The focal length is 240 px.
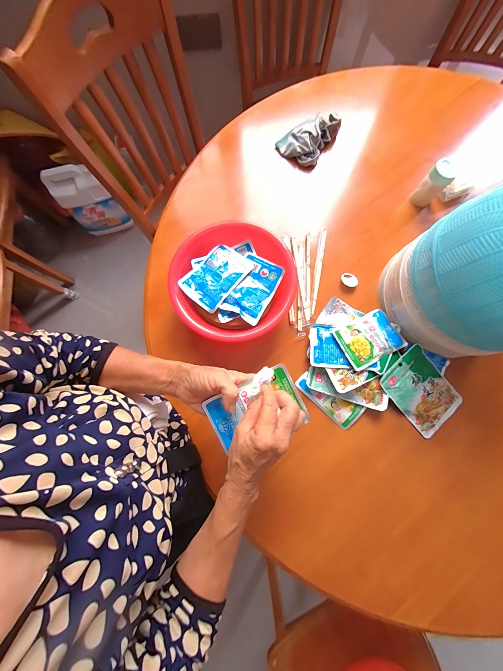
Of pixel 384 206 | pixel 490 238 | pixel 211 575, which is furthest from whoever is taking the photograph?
pixel 384 206

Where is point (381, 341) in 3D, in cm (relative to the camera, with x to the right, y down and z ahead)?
(24.7, 1.0, 45.0)

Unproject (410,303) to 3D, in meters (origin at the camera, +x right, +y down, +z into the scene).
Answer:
(0.283, -0.057, 0.421)

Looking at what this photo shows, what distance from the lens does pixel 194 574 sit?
10.38 inches

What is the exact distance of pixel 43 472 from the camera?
0.617 ft

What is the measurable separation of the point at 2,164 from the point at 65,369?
1212 millimetres

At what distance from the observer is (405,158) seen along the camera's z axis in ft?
1.925

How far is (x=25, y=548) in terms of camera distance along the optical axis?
154 mm

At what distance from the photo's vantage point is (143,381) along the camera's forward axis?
32.7 cm

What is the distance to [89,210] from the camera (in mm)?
1156

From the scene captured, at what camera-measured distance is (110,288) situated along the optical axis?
4.615ft

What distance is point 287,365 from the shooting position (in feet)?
1.571

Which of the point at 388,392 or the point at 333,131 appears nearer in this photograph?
the point at 388,392

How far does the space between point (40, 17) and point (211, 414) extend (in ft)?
2.597

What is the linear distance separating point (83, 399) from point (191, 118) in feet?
3.228

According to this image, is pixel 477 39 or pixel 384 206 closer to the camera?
pixel 384 206

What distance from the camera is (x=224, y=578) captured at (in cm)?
26.7

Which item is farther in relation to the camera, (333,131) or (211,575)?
(333,131)

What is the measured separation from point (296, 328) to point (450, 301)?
243mm

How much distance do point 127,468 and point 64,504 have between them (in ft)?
0.236

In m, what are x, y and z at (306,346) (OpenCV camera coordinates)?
(0.110, 0.021, 0.476)

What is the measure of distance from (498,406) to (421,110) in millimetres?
745

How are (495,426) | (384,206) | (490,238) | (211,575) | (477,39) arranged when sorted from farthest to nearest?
(477,39)
(384,206)
(495,426)
(490,238)
(211,575)
